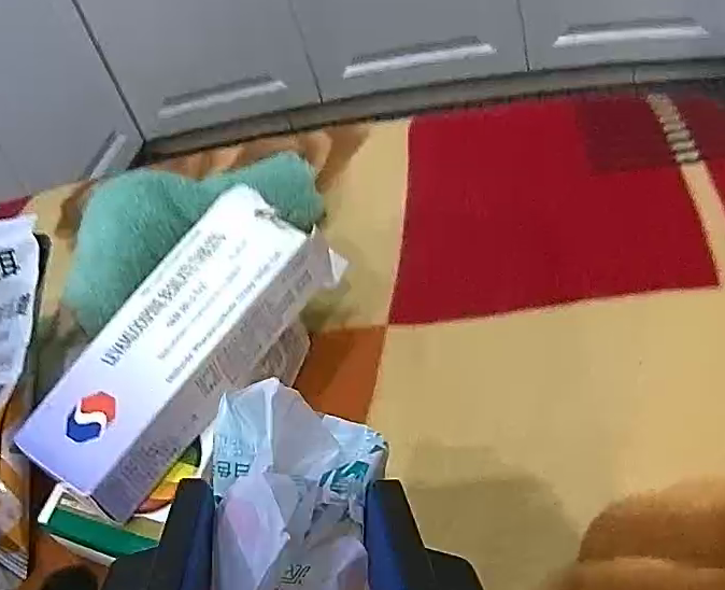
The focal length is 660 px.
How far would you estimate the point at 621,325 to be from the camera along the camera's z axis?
0.217 m

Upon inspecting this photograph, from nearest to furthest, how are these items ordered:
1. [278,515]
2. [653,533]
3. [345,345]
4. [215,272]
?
[278,515]
[653,533]
[215,272]
[345,345]

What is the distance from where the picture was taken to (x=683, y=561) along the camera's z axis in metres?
0.154

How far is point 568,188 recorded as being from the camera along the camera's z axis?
277mm

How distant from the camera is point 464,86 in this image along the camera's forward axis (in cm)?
137.9

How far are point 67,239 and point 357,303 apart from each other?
0.659 ft

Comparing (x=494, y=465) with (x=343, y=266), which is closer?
(x=494, y=465)

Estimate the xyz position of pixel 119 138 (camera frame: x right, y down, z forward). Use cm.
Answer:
(-55.5, -37.2, 144.5)

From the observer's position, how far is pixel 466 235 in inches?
10.68

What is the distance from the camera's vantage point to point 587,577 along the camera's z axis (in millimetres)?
158

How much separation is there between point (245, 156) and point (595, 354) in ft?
0.769

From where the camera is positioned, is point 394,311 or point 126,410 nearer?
point 126,410

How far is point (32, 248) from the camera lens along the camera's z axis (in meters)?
0.231

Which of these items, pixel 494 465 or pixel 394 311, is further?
pixel 394 311

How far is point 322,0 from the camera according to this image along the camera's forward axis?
1.266m

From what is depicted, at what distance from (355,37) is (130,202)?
1.203 metres

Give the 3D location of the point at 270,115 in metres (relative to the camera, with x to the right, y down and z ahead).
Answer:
(-0.203, -0.410, 1.470)

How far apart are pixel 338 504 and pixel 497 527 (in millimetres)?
82

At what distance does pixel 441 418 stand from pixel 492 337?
0.120ft

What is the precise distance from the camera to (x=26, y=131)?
1117mm

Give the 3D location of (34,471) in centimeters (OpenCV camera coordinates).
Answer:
(-11.8, 6.3, 21.3)

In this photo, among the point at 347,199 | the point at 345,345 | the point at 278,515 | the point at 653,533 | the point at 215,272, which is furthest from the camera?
the point at 347,199
